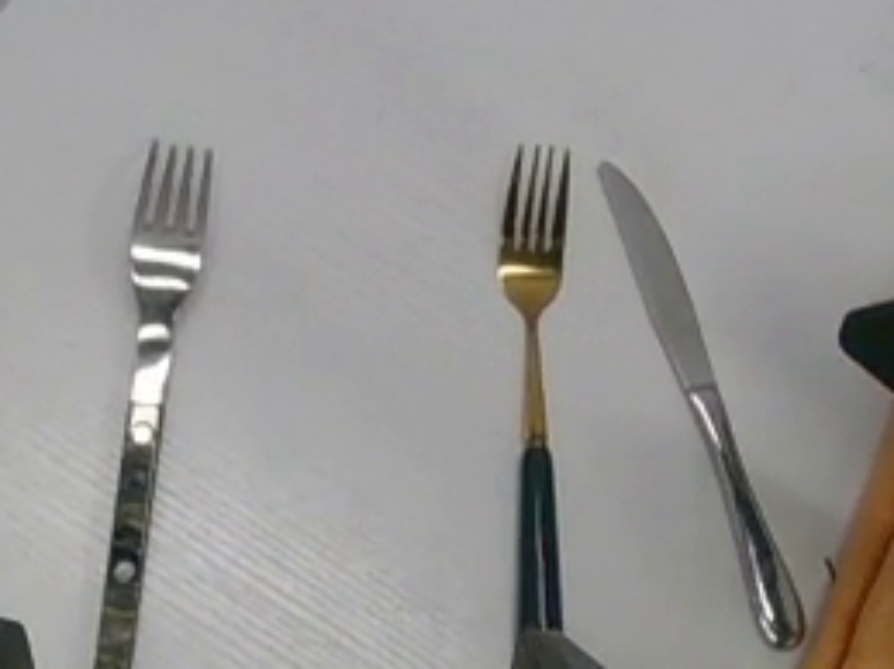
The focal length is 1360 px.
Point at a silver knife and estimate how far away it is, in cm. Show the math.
Location: (781, 622)
Edge pixels: (623, 174), (789, 646)
Apparent size = √((789 - 623)² + (646 - 174)²) = 500 px
Real size ≈ 18.2 cm
Distance = focal length × real size / apparent size = 1360 × 18.2 / 500 = 49.5 cm
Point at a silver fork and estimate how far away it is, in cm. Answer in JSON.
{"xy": [174, 184], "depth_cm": 48.0}
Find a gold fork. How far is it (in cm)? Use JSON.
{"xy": [536, 225], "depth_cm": 49.3}
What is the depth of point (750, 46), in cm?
51.8
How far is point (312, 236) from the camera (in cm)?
48.5
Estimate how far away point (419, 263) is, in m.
0.49
